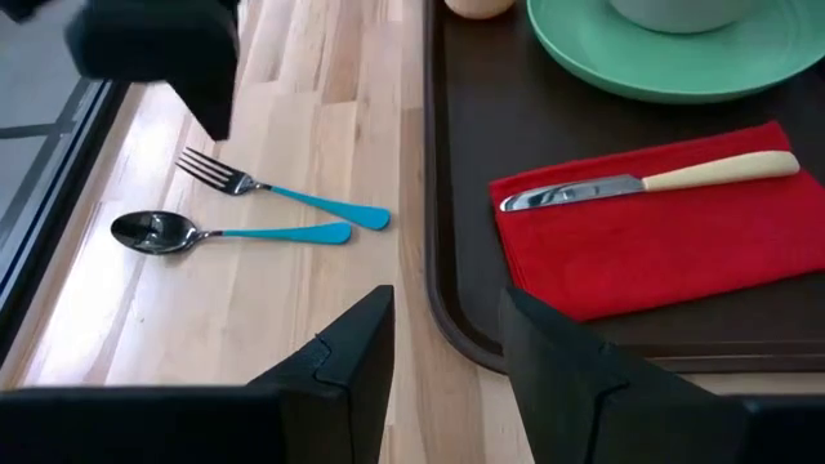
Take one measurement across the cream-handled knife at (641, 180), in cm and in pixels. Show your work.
Actual size ≈ 21.0 cm
Edge pixels: (505, 198), (796, 160)
Size in the image = √((796 − 505)² + (198 − 160)²) = 293 px
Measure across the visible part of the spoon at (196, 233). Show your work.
Actual size ≈ 19.5 cm
Edge pixels: (112, 233), (349, 233)
Size in the image = 349 − 112 = 237 px
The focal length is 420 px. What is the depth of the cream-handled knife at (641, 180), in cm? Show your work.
Depth = focal length × actual size ÷ size in the image = 420 × 21.0 ÷ 293 = 30.1 cm
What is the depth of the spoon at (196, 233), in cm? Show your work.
Depth = focal length × actual size ÷ size in the image = 420 × 19.5 ÷ 237 = 34.6 cm
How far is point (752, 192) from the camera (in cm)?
29.8
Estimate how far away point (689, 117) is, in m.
0.344
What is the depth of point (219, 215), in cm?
36.3
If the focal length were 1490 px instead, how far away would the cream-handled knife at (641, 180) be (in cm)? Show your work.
Depth = focal length × actual size ÷ size in the image = 1490 × 21.0 ÷ 293 = 106.8 cm
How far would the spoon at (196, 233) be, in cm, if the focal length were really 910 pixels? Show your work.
Depth = focal length × actual size ÷ size in the image = 910 × 19.5 ÷ 237 = 74.9 cm
